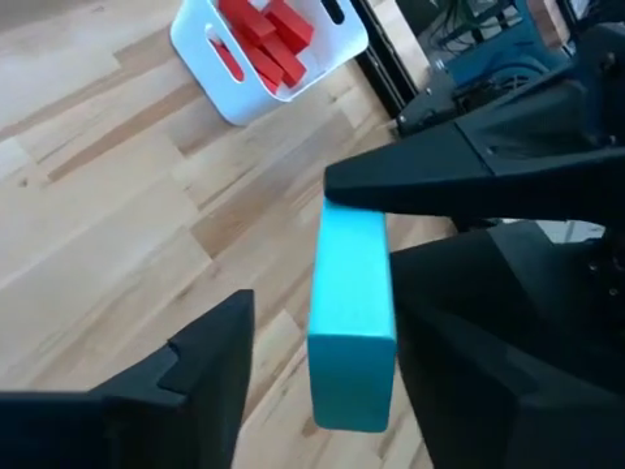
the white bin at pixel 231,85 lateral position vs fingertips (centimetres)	left 7
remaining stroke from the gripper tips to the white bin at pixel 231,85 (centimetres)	34
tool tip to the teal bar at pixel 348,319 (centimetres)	4
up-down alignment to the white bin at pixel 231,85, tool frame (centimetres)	up 6
